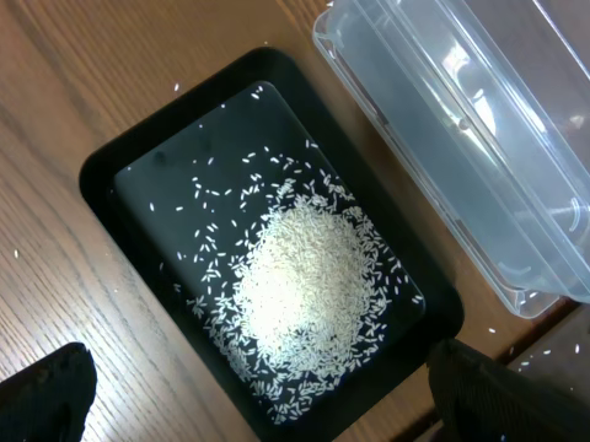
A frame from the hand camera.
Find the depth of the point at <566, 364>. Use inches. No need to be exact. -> 15 in
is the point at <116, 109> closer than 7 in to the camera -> no
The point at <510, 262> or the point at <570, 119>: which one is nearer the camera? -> the point at <510, 262>
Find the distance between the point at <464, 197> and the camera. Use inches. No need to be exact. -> 13 in
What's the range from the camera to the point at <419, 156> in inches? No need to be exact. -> 14 in
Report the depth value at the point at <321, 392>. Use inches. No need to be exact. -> 13 in
